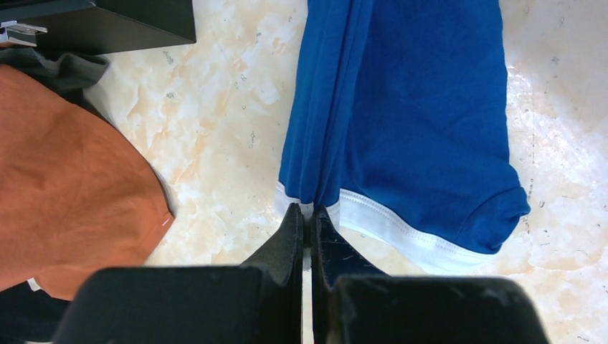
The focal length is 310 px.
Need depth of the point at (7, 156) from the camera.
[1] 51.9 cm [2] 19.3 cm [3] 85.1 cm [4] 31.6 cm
2
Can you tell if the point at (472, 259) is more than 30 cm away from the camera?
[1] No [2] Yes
1
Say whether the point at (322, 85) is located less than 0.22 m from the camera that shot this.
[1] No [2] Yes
2
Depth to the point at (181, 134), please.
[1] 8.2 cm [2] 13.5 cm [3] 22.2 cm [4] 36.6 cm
3
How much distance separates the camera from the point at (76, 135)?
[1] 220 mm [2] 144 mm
1
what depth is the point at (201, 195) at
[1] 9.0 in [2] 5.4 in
1
